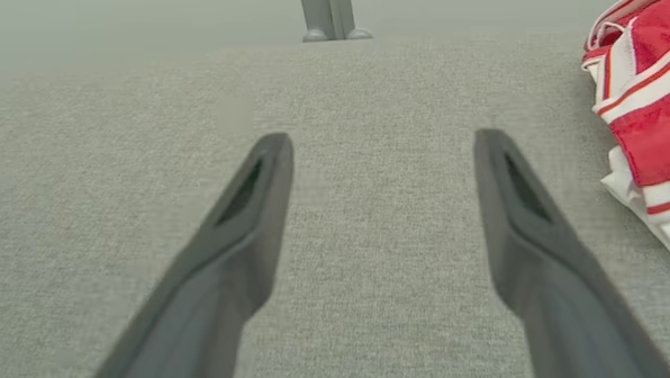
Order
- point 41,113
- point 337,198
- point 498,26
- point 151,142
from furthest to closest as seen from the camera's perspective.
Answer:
point 498,26
point 41,113
point 151,142
point 337,198

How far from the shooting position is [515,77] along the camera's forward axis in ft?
1.27

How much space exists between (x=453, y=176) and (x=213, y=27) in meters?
0.64

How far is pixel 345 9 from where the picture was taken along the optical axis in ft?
2.56

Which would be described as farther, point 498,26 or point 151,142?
point 498,26

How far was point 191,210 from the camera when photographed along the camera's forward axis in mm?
329

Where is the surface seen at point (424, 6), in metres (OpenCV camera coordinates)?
(0.127, -0.255, 0.750)

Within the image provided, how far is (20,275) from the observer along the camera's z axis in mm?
316

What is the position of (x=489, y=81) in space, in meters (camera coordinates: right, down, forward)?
(0.112, -0.077, 0.390)

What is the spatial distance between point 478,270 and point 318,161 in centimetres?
12.3

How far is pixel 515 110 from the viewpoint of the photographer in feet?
1.16

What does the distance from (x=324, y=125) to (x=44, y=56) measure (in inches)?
29.88

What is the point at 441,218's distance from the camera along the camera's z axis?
0.962 ft

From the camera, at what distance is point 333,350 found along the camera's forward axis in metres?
0.25

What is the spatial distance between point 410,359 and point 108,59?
0.44 m

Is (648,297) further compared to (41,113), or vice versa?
(41,113)

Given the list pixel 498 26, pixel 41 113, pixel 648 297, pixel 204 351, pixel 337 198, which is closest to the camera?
pixel 204 351

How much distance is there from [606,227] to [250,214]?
0.23 meters

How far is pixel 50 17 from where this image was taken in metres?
0.88

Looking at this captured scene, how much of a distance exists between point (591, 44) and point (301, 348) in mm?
266

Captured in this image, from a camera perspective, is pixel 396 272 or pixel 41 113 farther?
pixel 41 113

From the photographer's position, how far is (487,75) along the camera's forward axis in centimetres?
39.6

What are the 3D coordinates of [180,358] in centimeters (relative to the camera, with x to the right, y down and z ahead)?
(-1.9, 2.1, 7.5)
